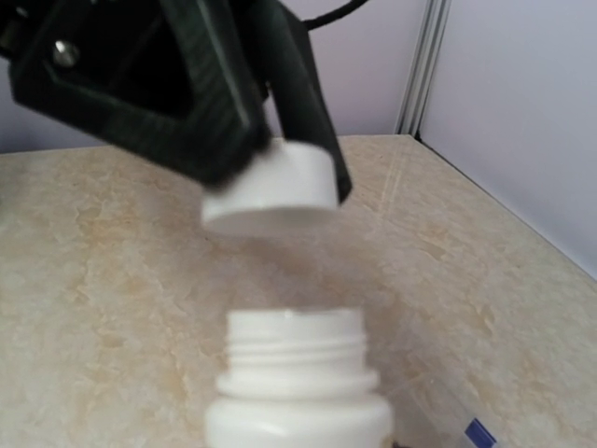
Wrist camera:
Measured from the camera, point [324, 122] is 12 centimetres away.
Of point [238, 100] and point [352, 307], the one sitting further away is point [352, 307].
Seen from the camera, point [531, 82] lies at a depth of 66 centimetres.
A string stretched from point [497, 100] to point [324, 122] would measure 71 centimetres.
